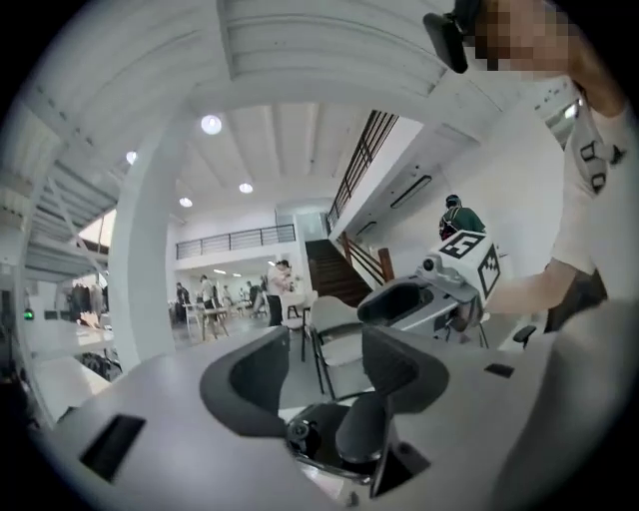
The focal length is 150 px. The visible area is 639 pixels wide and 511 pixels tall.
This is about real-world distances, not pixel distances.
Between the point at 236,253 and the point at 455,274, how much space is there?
6592mm

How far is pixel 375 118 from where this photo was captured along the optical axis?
81.70 inches

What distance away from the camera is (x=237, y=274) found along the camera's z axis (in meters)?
6.031

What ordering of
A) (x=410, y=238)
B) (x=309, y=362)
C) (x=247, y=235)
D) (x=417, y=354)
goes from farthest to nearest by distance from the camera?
1. (x=247, y=235)
2. (x=410, y=238)
3. (x=309, y=362)
4. (x=417, y=354)

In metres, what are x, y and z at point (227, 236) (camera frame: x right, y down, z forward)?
(-4.038, -0.772, 5.717)

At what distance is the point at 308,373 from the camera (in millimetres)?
1342

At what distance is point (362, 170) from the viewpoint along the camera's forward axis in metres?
3.033

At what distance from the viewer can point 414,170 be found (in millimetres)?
2376

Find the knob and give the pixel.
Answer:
[358, 428]

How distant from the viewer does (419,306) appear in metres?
0.148

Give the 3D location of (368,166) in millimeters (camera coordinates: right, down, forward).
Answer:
(929, -1794, 2745)

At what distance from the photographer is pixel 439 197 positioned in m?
2.391

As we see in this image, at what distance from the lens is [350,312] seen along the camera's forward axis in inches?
47.59

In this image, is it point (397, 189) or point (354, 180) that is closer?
point (397, 189)

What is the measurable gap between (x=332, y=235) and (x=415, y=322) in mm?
5762

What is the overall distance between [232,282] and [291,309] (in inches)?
203.05

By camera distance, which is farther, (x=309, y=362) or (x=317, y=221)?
(x=317, y=221)

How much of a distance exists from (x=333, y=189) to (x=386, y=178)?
507.7cm
